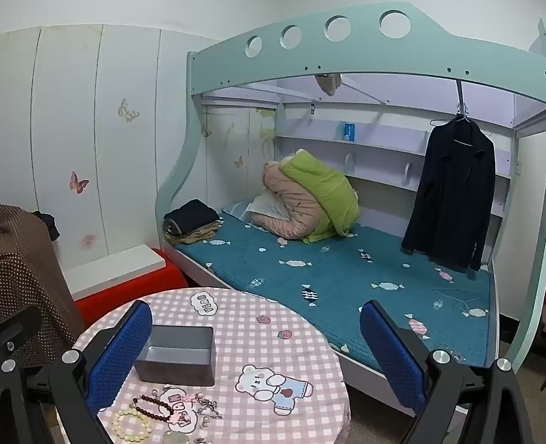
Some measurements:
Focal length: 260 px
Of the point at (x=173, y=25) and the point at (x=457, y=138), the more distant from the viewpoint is the point at (x=173, y=25).
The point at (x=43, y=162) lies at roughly 95.1 centimetres from the camera.
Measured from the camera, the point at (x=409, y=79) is 140.2 centimetres away.
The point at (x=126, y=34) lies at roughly 105.7 centimetres from the camera.
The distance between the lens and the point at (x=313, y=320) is 94.8 centimetres.
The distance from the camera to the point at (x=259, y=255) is 143.0 centimetres.
